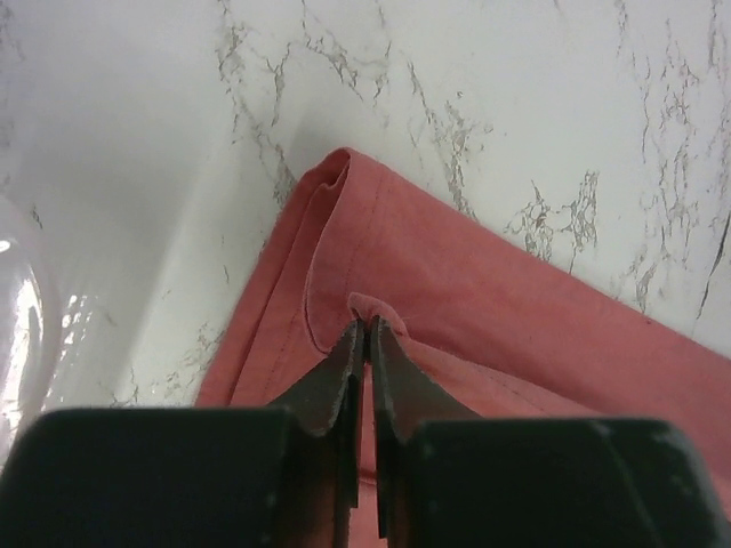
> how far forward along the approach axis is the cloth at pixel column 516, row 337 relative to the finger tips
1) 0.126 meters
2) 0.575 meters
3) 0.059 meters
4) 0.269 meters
3)
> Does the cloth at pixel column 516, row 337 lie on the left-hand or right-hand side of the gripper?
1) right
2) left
1)
